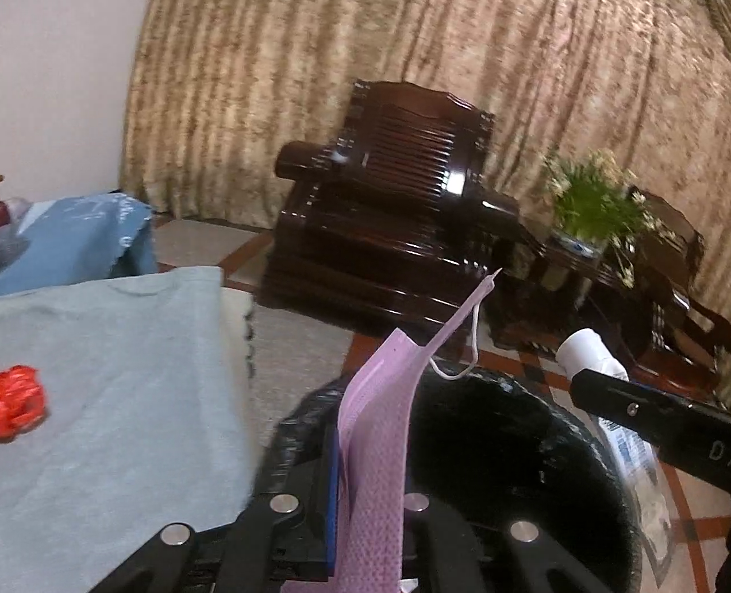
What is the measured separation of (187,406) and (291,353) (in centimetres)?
89.0

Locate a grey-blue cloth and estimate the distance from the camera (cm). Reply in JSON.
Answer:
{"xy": [88, 412], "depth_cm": 21.9}

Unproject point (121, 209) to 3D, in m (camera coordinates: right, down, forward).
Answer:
(-0.630, -0.252, 0.746)

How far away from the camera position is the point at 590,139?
1496mm

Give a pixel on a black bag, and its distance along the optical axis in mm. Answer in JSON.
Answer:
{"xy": [519, 441], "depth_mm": 326}

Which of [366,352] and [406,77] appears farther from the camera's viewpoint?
[406,77]

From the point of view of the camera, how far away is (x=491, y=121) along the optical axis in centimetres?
146.0

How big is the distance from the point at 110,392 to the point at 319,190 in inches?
44.04

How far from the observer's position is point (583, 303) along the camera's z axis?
1820 mm

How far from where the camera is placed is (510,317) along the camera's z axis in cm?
139.7

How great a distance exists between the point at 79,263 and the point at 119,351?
1.096ft

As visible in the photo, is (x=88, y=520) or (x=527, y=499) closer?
(x=88, y=520)

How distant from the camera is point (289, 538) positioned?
6.4 cm

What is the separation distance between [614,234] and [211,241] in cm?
198.7

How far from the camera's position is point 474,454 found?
355 millimetres

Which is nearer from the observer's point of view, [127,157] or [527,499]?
[527,499]

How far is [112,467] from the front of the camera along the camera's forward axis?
18.8 cm

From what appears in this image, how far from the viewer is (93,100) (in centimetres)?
141.2

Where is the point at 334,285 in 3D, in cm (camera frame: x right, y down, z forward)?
(-10.7, -3.9, 123.9)
